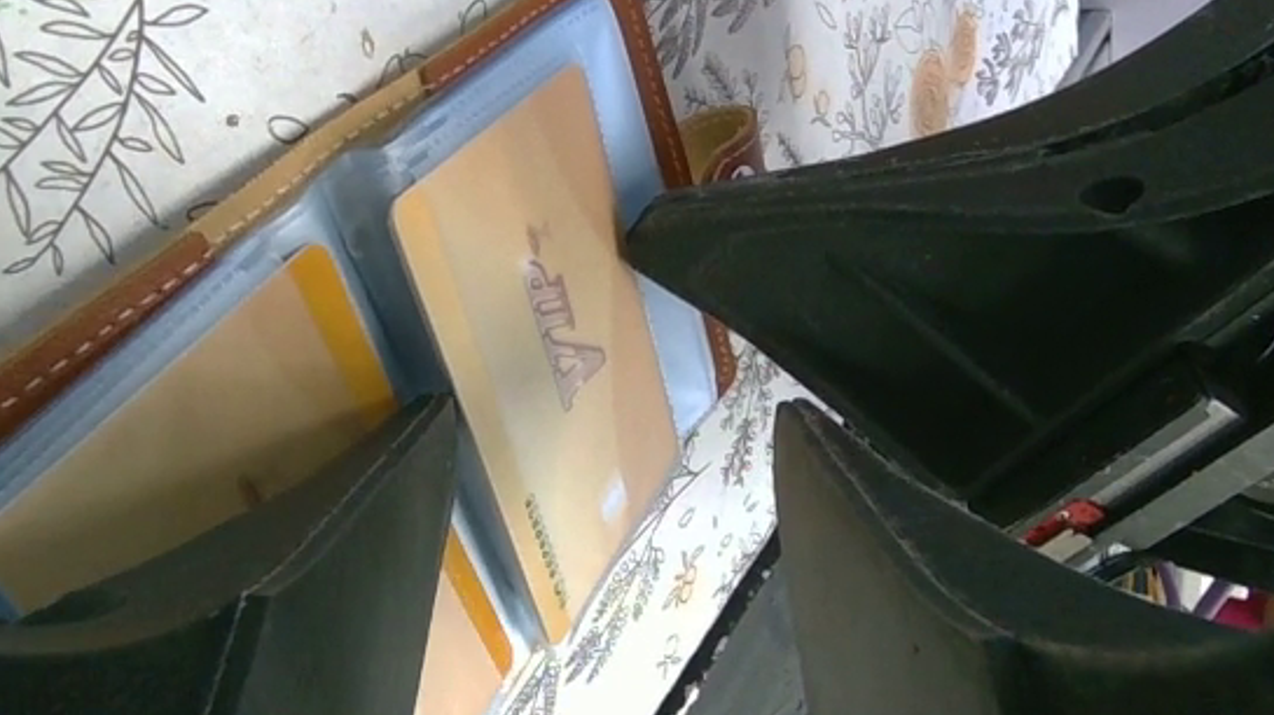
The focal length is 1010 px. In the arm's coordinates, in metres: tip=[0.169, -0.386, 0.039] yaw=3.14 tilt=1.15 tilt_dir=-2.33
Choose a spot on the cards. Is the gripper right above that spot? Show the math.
Cards: at (176, 442)
Spot straight below the gripper: (518, 397)
Error right in the image ≈ -0.057 m
Error up in the image ≈ 0.007 m (measured parallel to the ground, though from here the point appears below the landing spot)
Image right, in the arm's axes = (cos(yaw), sin(yaw)) = (cos(3.14), sin(3.14)) = (-1.000, 0.002)
Image up, in the arm's axes = (-sin(yaw), cos(yaw)) = (-0.002, -1.000)
Move = error right * image right + error up * image up = -0.057 * (-1.000, 0.002) + 0.007 * (-0.002, -1.000) = (0.057, -0.007) m
New position = tip + move = (0.169, -0.386) + (0.057, -0.007) = (0.226, -0.393) m
Length of the move = sqrt(0.057^2 + (-0.007)^2) = 0.057 m
Lined up (within 0.02 m)? 0.057 >= 0.02, so no
